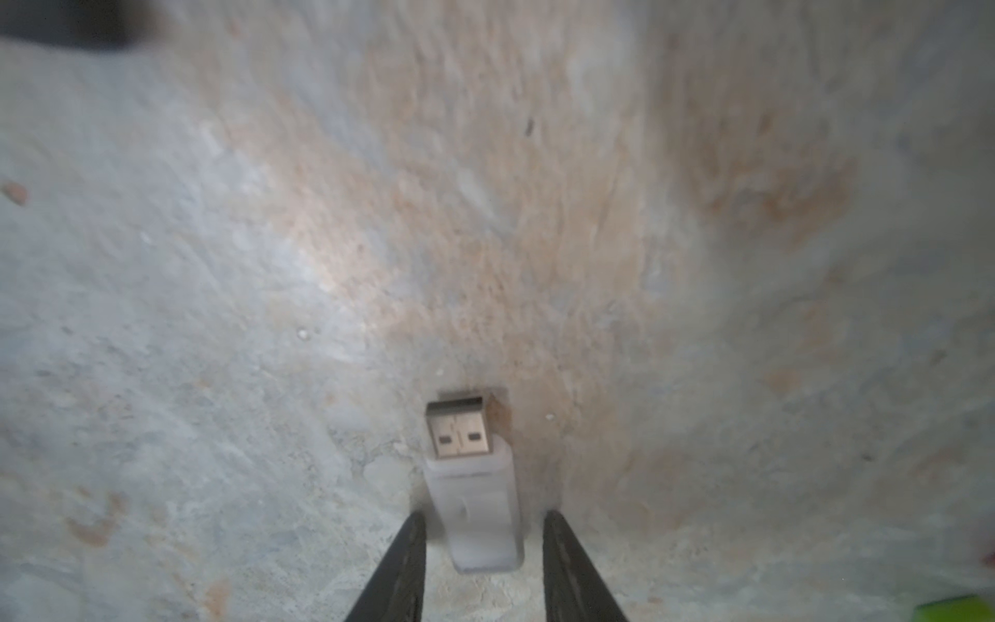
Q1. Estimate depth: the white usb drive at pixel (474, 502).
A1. 8.7 centimeters

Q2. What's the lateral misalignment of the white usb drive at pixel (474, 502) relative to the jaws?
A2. 0.3 centimeters to the left

